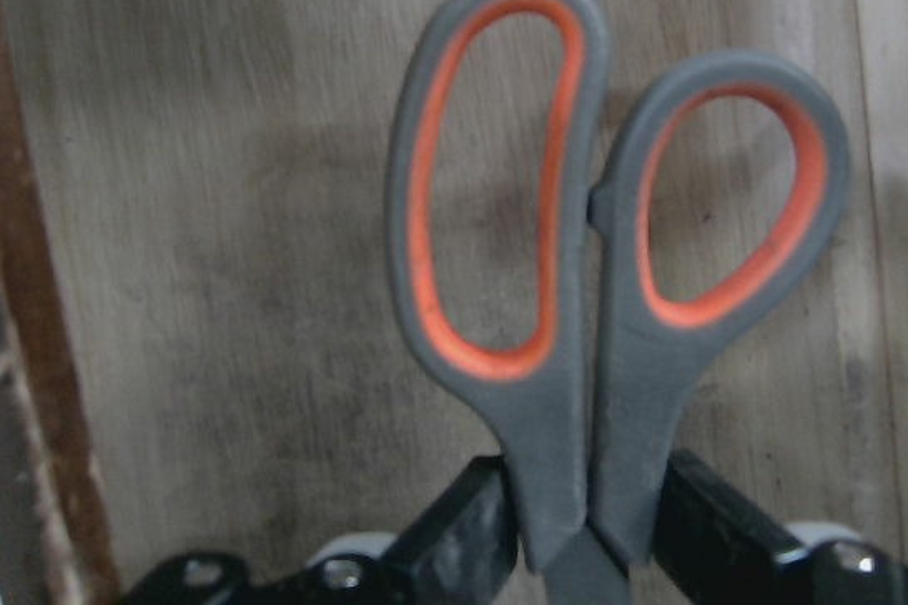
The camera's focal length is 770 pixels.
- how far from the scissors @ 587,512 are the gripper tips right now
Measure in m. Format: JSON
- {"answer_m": 0.028}
